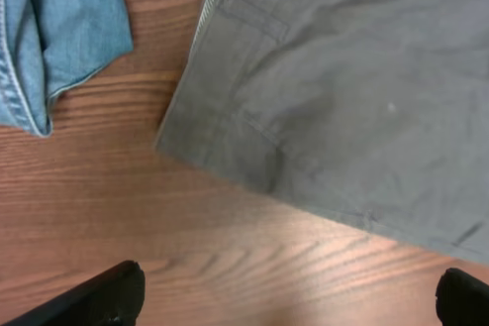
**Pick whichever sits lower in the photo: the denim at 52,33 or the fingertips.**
the fingertips

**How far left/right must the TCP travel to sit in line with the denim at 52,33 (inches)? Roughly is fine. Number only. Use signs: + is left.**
6

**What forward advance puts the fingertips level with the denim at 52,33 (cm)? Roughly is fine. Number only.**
15

